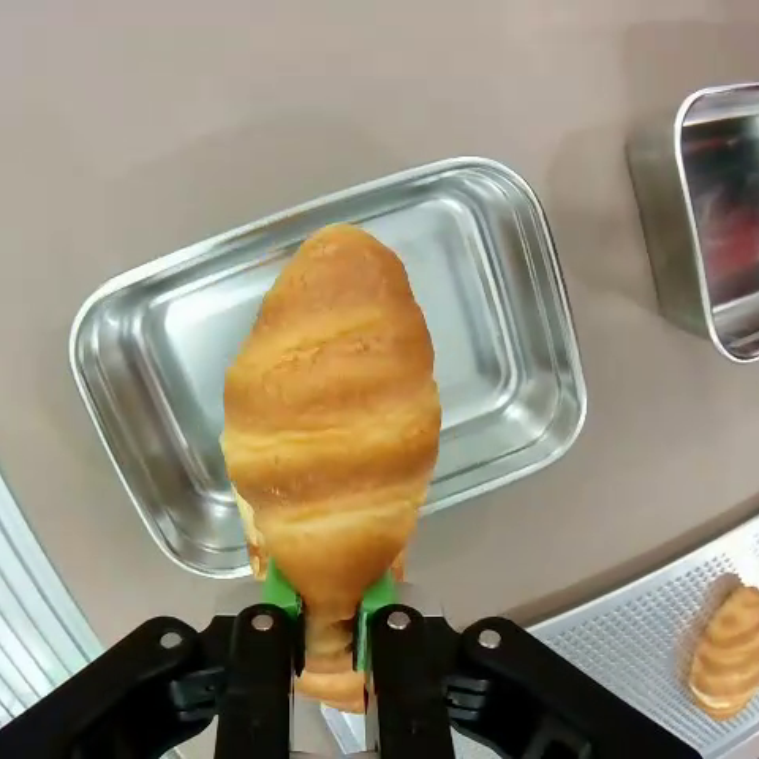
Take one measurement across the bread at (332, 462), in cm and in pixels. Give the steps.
Real size ~ 4.4 cm
Opposite edges: (225, 430), (426, 490)
Size in the image = sqrt((426 - 225)**2 + (490 - 430)**2) = 210 px
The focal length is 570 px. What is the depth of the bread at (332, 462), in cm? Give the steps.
Depth = focal length * real size / size in the image = 570 * 4.4 / 210 = 11.9 cm
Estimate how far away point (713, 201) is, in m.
0.25
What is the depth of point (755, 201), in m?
0.25
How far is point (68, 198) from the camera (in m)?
0.23
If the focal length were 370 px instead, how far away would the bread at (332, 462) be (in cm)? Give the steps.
Depth = focal length * real size / size in the image = 370 * 4.4 / 210 = 7.8 cm
